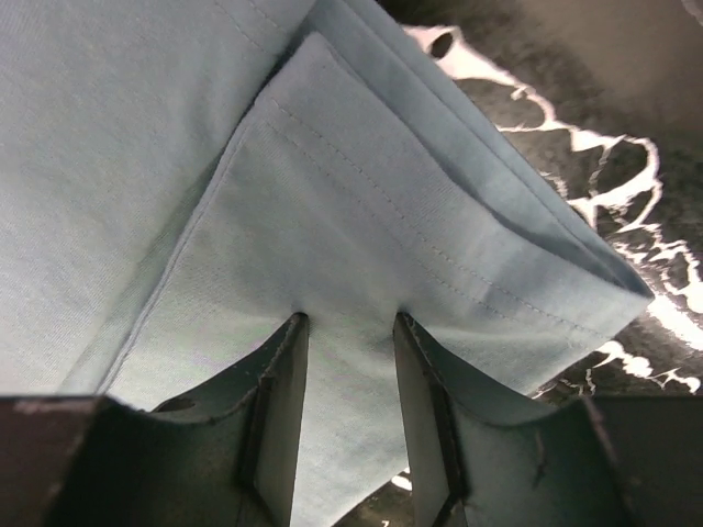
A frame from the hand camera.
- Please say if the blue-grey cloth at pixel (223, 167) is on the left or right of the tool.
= left
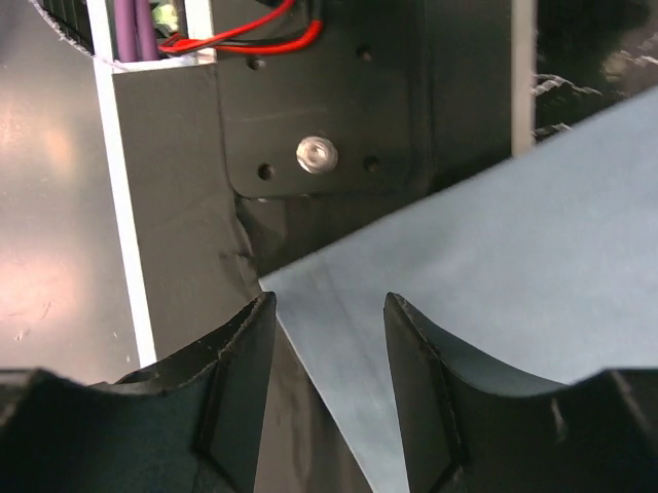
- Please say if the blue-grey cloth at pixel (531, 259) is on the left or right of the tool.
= right
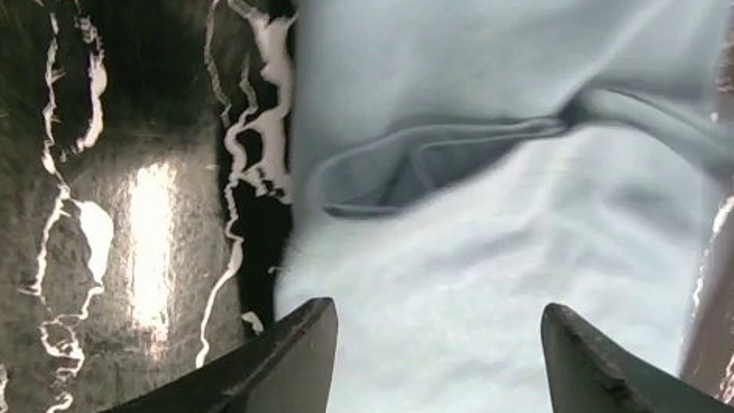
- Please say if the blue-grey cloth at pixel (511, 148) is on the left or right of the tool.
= right
